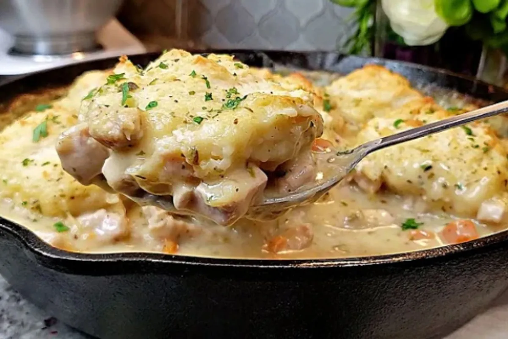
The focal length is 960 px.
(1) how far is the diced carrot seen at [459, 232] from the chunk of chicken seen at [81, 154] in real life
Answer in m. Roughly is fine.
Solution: about 0.16 meters
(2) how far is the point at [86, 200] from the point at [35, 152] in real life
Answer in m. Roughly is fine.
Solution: about 0.04 meters
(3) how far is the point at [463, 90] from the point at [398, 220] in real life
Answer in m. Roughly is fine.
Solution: about 0.12 meters
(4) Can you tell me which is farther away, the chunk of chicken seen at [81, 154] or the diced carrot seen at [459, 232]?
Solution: the diced carrot
